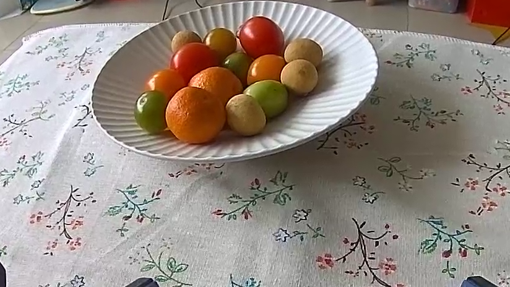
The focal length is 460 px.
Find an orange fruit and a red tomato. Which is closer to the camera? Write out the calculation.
Orange fruit: at (195, 115), depth ≈ 26.5 cm
Red tomato: at (260, 37), depth ≈ 34.0 cm
Depths: 26.5 < 34.0
Closer: orange fruit
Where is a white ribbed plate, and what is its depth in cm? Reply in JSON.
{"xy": [350, 67], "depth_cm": 32.5}
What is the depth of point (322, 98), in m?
0.311
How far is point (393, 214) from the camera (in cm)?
27.1
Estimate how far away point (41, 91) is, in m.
0.379
